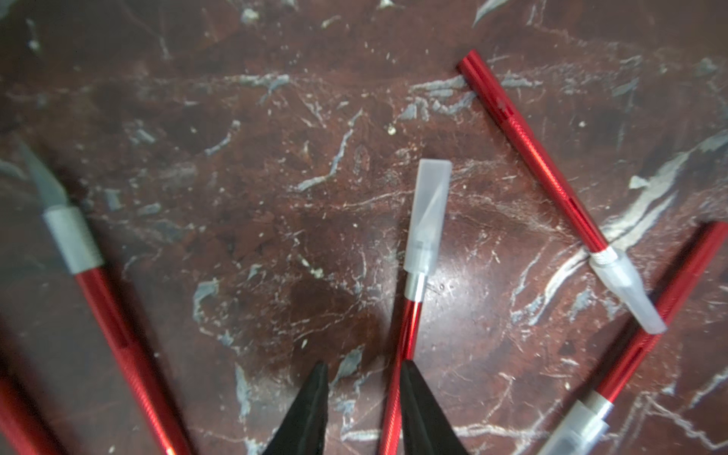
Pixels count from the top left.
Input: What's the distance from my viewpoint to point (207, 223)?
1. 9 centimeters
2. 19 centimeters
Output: 1. 9 centimeters
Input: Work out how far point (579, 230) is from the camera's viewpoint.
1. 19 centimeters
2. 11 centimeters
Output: 2. 11 centimeters
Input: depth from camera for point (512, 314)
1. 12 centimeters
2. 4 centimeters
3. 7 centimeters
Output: 1. 12 centimeters
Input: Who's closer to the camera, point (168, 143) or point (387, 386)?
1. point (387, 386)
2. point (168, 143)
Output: 2. point (168, 143)
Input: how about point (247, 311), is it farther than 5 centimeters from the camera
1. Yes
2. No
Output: 1. Yes
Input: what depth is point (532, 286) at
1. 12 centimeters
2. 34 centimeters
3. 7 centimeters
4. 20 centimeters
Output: 1. 12 centimeters
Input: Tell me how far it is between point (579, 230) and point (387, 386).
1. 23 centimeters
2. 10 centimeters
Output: 2. 10 centimeters
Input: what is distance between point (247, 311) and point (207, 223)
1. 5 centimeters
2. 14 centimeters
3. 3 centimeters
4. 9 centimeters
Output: 3. 3 centimeters
